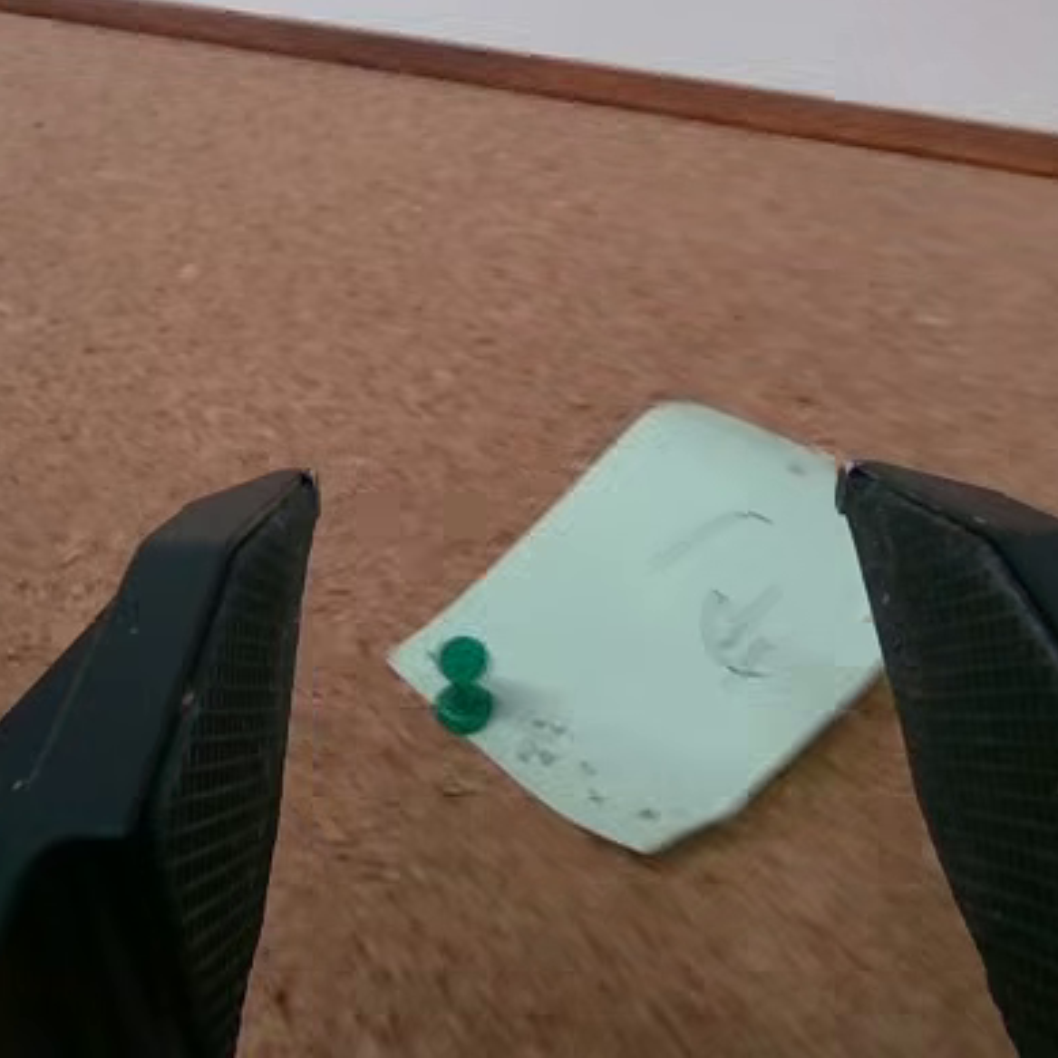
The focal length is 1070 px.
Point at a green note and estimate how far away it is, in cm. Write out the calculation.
Location: (681, 621)
Opposite edges: (556, 503), (795, 757)
Size in pixels = √((795 - 556)² + (757 - 503)²) = 349 px
Real size ≈ 5.0 cm
Distance = focal length × real size / size in pixels = 1070 × 5.0 / 349 = 15.3 cm
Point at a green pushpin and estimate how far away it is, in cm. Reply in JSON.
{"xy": [463, 684], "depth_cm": 13.8}
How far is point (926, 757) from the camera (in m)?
0.088
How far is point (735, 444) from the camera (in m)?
0.173
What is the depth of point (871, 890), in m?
0.120
